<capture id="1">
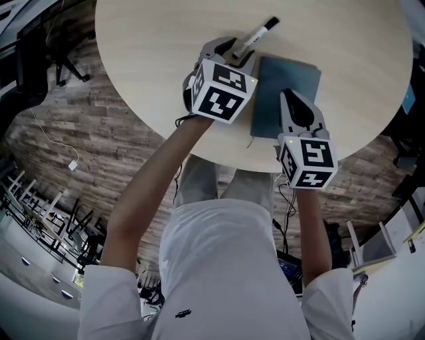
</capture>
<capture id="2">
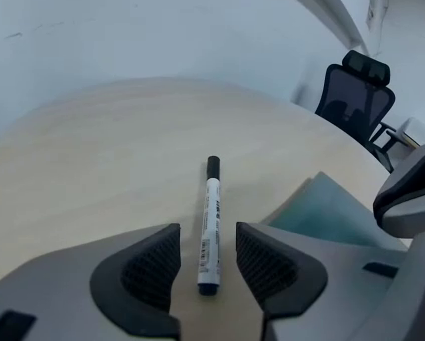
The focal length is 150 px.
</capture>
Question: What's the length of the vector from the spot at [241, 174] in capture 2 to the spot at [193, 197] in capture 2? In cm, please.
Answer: 7.7 centimetres.

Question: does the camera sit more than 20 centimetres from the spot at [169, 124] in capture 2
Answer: Yes.

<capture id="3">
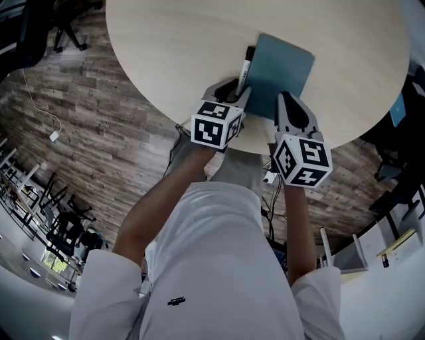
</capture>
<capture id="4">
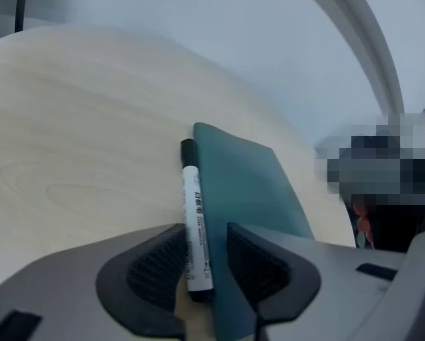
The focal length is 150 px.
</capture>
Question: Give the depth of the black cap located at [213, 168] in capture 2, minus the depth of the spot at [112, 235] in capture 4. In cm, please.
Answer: 9.2 centimetres.

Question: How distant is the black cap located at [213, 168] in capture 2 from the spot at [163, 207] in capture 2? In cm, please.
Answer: 7.5 centimetres.

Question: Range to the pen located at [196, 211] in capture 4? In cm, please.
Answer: 13.3 centimetres.

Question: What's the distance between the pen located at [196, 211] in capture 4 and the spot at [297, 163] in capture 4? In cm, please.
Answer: 32.4 centimetres.

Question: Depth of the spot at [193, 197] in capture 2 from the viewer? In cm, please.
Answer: 17.2 centimetres.

